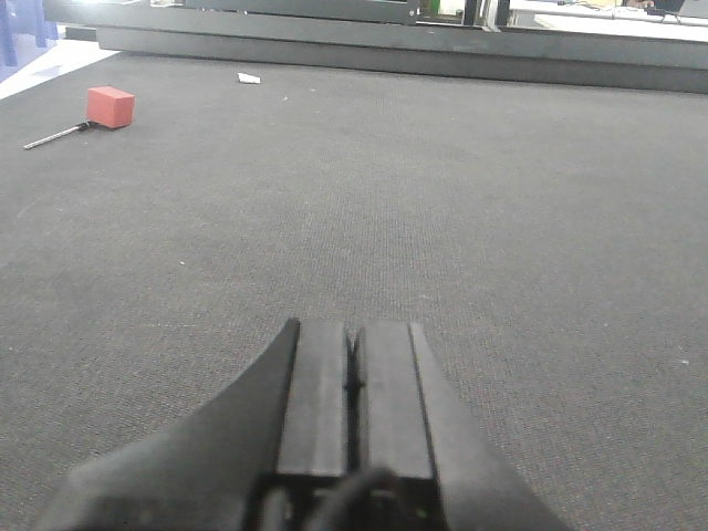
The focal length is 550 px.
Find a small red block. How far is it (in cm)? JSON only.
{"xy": [111, 105], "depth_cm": 58.2}
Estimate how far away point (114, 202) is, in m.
0.45
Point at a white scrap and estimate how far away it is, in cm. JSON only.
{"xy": [248, 77], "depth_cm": 87.4}
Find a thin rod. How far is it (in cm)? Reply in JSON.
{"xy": [50, 138], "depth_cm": 55.3}
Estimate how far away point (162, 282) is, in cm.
34.9
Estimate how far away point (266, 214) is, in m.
0.45
